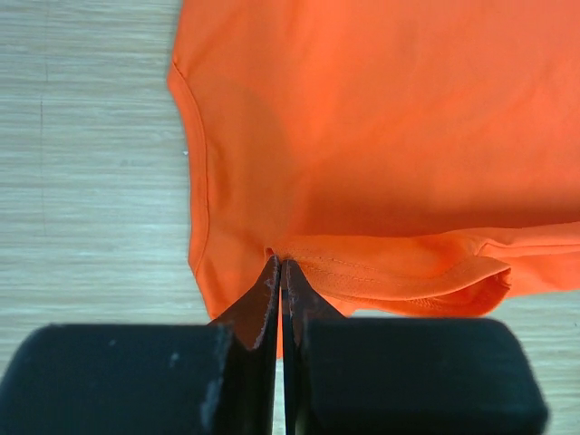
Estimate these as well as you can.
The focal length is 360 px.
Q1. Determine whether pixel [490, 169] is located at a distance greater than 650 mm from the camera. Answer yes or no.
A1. No.

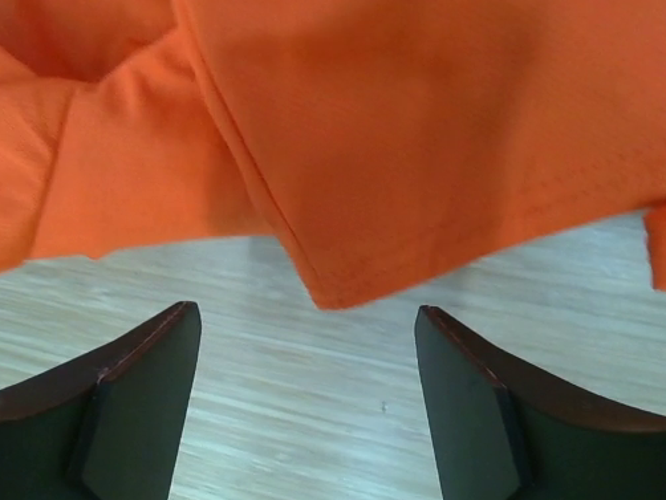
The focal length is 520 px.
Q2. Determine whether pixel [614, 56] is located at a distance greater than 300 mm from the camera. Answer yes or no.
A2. No.

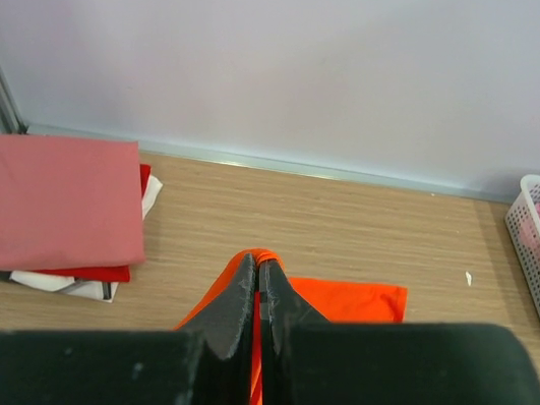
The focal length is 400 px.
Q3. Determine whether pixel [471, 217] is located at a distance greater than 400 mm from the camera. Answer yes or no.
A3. Yes.

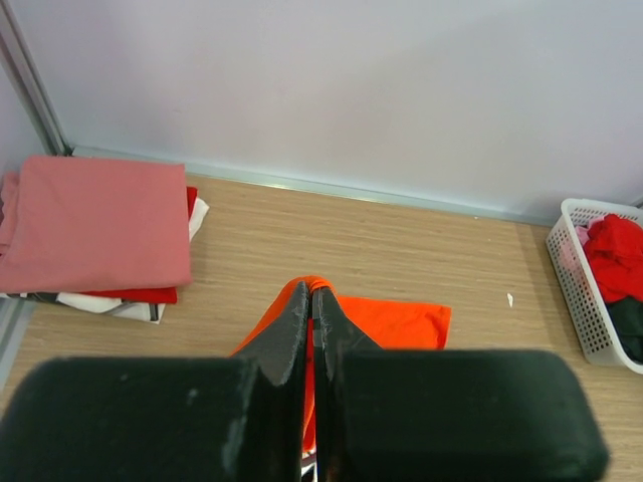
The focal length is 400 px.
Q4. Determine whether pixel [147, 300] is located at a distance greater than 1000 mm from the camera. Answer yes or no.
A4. No.

